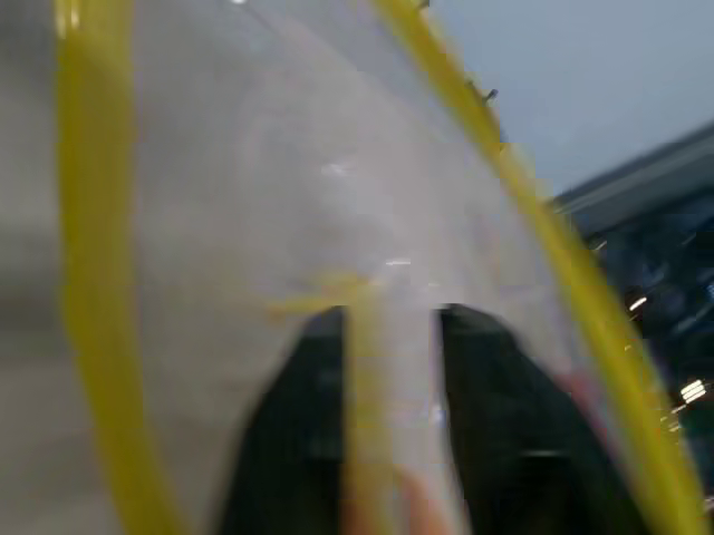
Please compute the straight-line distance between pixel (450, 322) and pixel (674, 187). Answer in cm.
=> 93.1
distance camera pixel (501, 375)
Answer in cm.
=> 7.1
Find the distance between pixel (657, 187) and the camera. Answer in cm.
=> 80.2
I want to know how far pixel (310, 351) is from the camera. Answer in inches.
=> 3.1
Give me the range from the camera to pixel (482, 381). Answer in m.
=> 0.071
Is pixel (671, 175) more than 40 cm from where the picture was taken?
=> yes
